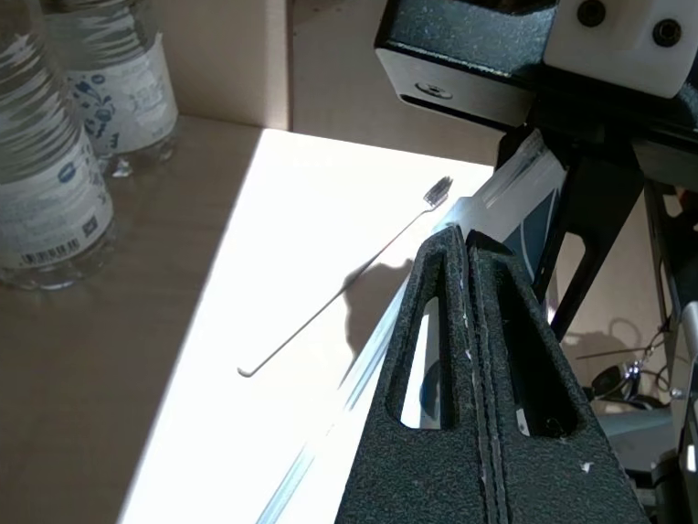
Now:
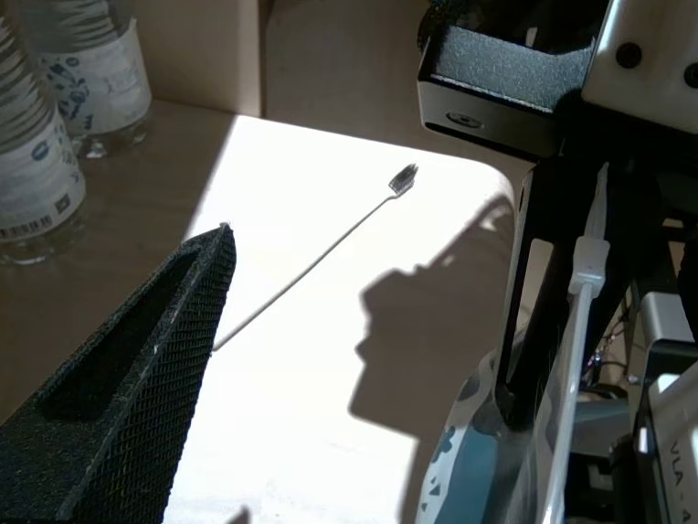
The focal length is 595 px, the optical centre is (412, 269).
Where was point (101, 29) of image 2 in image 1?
[127, 45]
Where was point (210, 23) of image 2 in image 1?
[237, 35]
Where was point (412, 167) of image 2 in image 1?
[446, 180]
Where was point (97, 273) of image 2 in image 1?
[125, 297]
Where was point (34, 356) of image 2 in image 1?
[62, 385]
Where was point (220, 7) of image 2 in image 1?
[247, 19]
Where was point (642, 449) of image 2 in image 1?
[690, 467]
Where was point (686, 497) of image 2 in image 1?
out of view
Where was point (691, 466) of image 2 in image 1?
out of view
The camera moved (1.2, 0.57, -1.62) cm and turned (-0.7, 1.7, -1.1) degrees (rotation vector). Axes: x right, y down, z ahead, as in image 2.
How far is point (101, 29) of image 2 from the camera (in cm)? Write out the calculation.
Match in image 1: (127, 45)
Lens distortion: small
Corrected for the turn = (127, 45) rotated by (0.7, -1.7, 1.1) degrees = (108, 28)
Parallax in x = 108 - 101 = 7 px, too small to triangulate
Depth by eye ≈ 31.9 cm
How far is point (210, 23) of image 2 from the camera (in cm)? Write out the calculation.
Match in image 1: (237, 35)
Lens distortion: small
Corrected for the turn = (237, 35) rotated by (0.7, -1.7, 1.1) degrees = (221, 21)
Parallax in x = 221 - 210 = 11 px
Pixels from centre = 221 - 412 = -191 px
Depth = (focal length × move right - pixels from centre × move ahead) / parallax = (595 × 1.2 - (-191) × (-1.62)) / 11 = (714 - 309.42) / 11 = 404.58 / 11 = 36.8 cm
